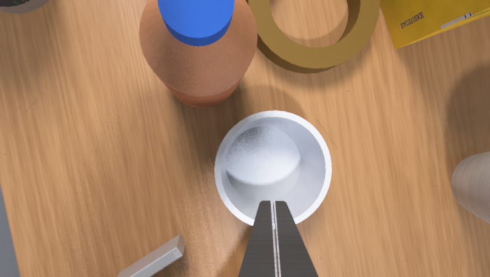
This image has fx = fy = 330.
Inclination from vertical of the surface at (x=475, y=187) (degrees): 10
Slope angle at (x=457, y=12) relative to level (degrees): 90
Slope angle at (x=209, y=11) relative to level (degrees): 0
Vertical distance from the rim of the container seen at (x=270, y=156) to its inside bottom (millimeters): 47
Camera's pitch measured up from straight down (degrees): 6
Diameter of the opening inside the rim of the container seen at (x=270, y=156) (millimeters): 78
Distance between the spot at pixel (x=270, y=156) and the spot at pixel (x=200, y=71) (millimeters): 142
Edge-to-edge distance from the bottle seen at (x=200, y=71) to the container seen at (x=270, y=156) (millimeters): 20
